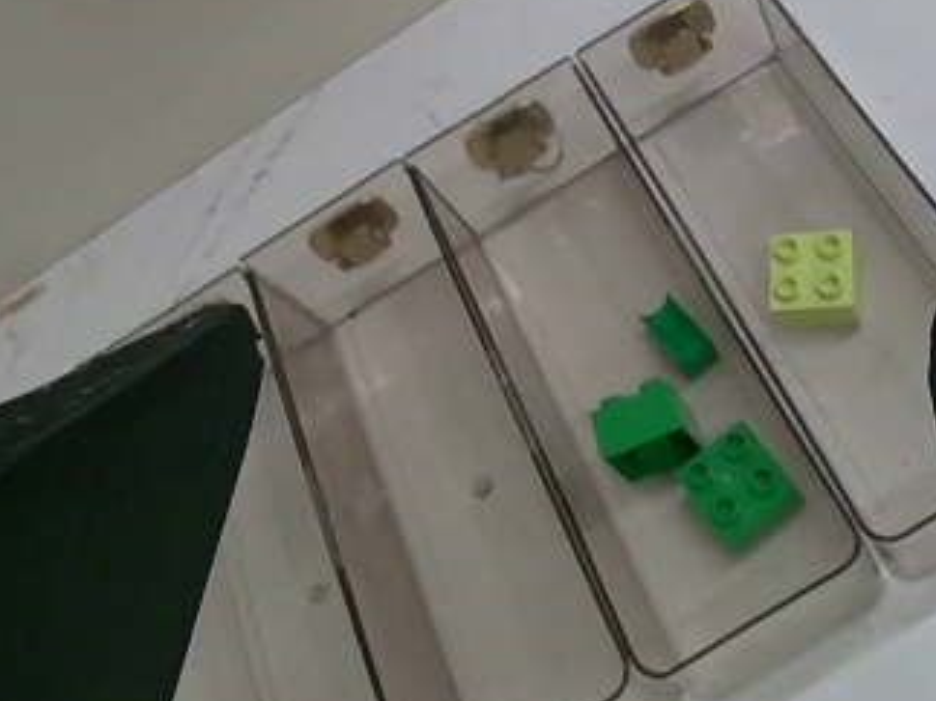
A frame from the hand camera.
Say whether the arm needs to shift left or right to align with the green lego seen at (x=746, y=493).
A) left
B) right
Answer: B)
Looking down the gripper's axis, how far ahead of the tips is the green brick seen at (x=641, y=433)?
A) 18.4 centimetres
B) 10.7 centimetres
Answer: B)
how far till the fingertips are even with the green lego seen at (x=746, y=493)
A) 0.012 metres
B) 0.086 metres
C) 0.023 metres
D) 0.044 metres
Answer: B)
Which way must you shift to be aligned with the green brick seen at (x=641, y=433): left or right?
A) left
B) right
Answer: B)
